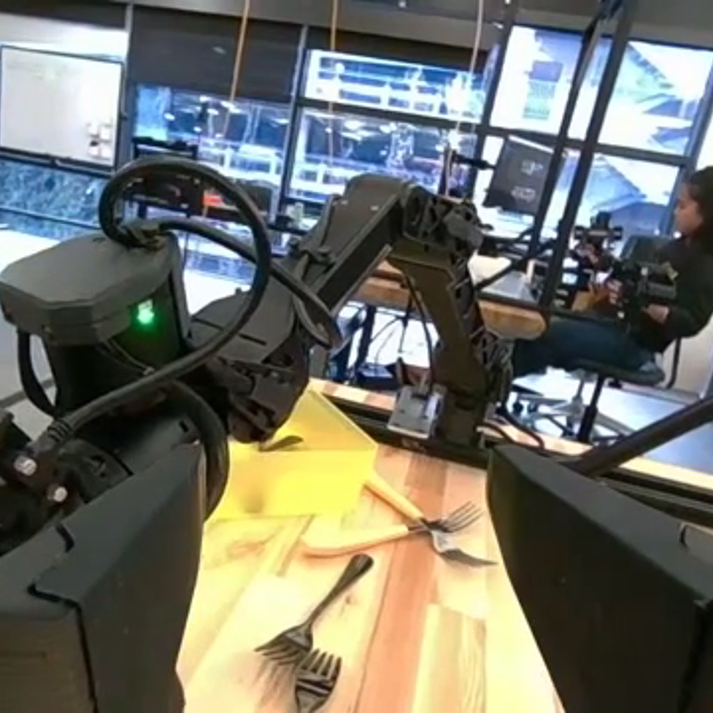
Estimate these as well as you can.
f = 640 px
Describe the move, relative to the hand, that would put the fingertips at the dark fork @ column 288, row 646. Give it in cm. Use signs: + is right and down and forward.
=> (-1.1, 26.1, 23.2)
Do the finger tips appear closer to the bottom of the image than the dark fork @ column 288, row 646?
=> no
